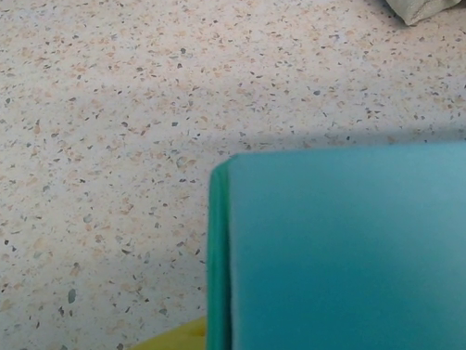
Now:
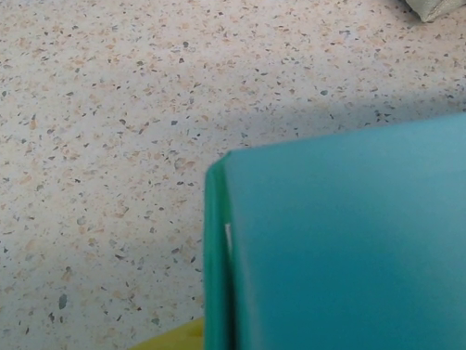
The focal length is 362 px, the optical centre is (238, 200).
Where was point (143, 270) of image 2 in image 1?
[149, 263]
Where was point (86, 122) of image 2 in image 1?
[89, 125]
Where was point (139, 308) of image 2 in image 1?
[147, 300]
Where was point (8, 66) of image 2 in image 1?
[11, 74]
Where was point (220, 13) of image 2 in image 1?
[215, 21]
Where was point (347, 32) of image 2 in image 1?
[337, 37]
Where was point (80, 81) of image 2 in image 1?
[82, 87]
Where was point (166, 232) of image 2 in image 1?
[170, 227]
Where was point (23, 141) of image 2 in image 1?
[28, 145]
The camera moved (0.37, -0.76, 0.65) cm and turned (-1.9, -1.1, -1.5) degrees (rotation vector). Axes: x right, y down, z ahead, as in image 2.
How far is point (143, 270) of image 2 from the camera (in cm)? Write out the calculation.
Same point in image 1: (149, 263)
Lens distortion: small
With the camera's turn undone = (149, 263) rotated by (1.9, 1.1, 1.5) degrees = (155, 248)
Parallax in y = 248 - 270 = -22 px
Pixels from centre = 248 - 200 = 48 px
Depth = (focal length × move down - pixels from centre × move ahead) / parallax = (362 × (-0.76) - 48 × 0.65) / (-22) = (-275.12 - 31.2) / (-22) = -306.32 / (-22) = 13.9 cm
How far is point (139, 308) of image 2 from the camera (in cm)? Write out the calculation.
Same point in image 1: (147, 300)
Lens distortion: small
With the camera's turn undone = (147, 300) rotated by (1.9, 1.1, 1.5) degrees = (153, 284)
Parallax in y = 284 - 308 = -24 px
Pixels from centre = 284 - 200 = 84 px
Depth = (focal length × move down - pixels from centre × move ahead) / parallax = (362 × (-0.76) - 84 × 0.65) / (-24) = (-275.12 - 54.6) / (-24) = -329.72 / (-24) = 13.7 cm
